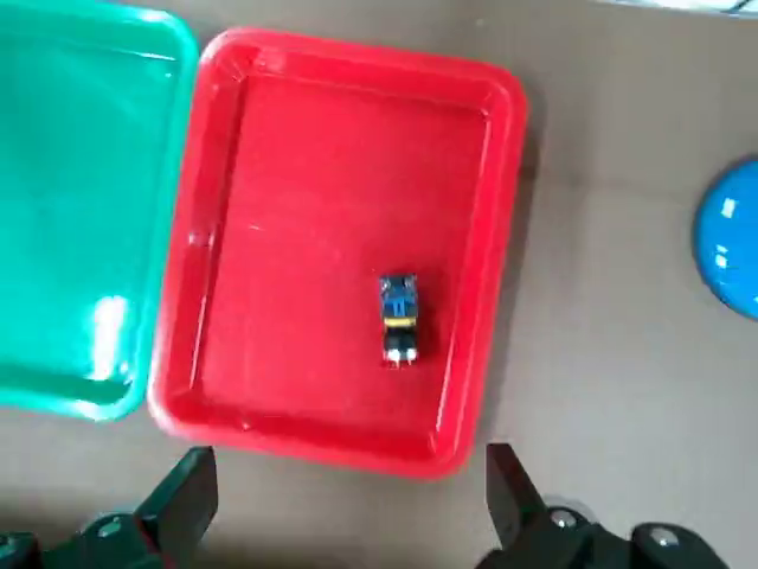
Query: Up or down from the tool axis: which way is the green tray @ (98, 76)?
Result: up
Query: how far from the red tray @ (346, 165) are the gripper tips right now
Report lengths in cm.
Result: ~28.3 cm
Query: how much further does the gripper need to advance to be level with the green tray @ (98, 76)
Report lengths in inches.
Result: ~10.3 in
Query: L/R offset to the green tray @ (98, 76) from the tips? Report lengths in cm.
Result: left 23.6 cm
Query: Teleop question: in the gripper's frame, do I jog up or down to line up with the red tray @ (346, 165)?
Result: up
